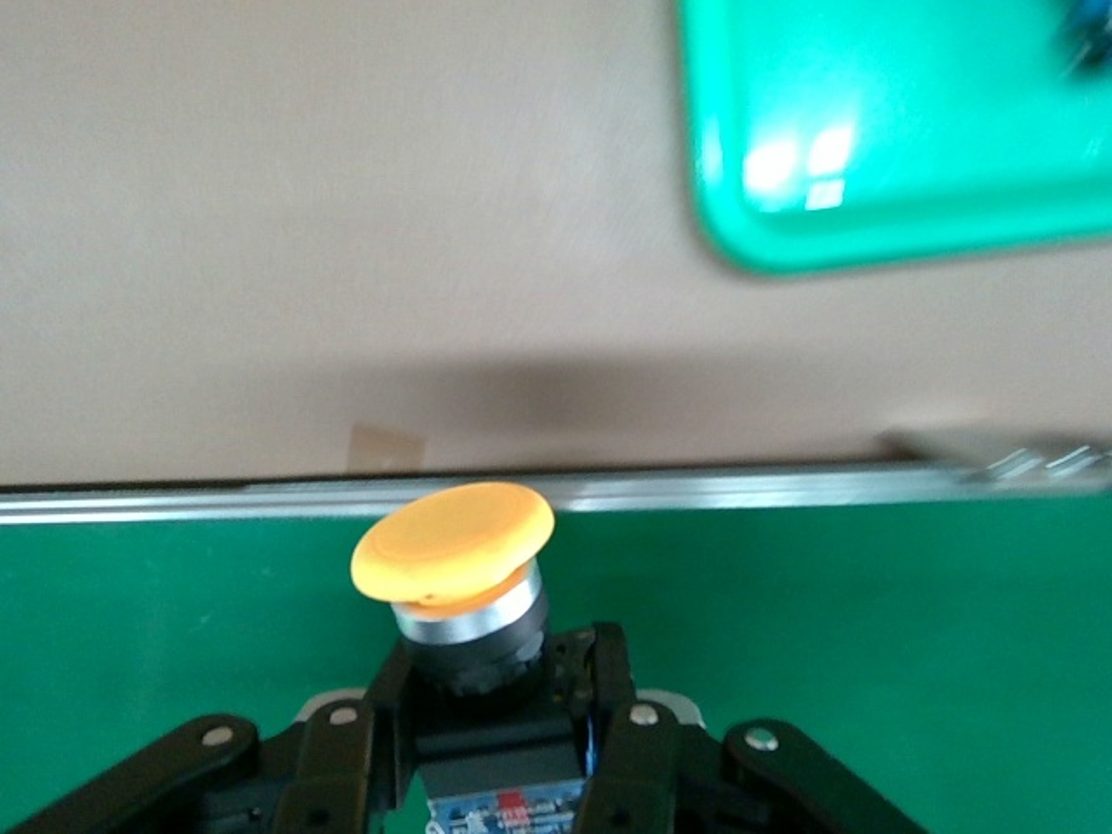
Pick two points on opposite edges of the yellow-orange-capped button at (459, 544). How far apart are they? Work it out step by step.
Real size: about 3.8 cm
Edges: (352, 570), (553, 522)
Size in the image = sqrt((553 - 352)^2 + (570 - 522)^2) = 207 px
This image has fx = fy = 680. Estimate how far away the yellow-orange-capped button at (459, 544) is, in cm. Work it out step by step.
Distance = focal length * real size / size in the image = 680 * 3.8 / 207 = 12.5 cm
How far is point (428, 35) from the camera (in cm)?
23.1
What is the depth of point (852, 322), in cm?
24.0
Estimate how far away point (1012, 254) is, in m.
0.23
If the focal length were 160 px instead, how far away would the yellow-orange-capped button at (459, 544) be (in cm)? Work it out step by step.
Distance = focal length * real size / size in the image = 160 * 3.8 / 207 = 2.9 cm
